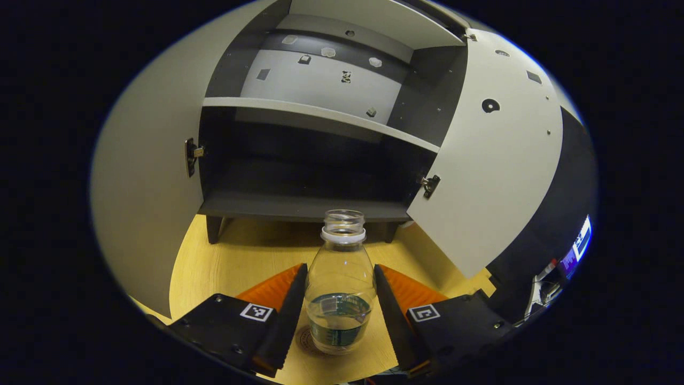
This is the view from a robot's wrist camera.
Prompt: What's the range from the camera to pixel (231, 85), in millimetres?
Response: about 231 mm

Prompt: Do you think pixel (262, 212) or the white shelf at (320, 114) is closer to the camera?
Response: the white shelf at (320, 114)

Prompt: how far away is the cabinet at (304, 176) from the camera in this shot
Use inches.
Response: about 15.9 in

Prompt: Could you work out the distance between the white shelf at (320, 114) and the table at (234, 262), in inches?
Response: about 13.1 in

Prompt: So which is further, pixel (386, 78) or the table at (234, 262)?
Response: pixel (386, 78)

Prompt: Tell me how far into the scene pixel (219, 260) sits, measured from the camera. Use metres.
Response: about 0.253 m

